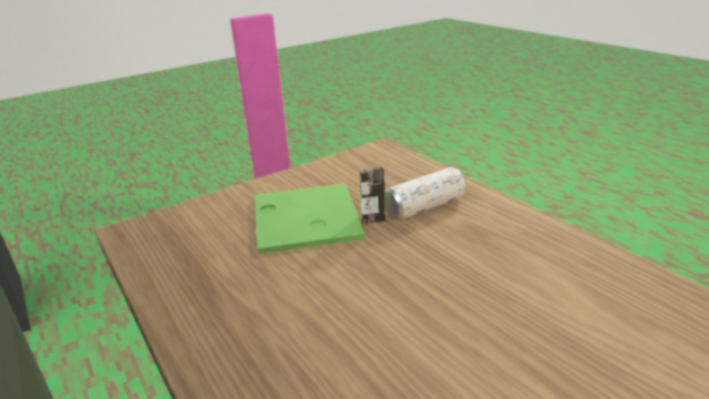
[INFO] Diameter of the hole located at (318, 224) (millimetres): 28 mm
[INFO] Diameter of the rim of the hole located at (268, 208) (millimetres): 27 mm
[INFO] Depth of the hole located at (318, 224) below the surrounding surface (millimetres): 3 mm
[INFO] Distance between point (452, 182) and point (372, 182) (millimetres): 139 mm
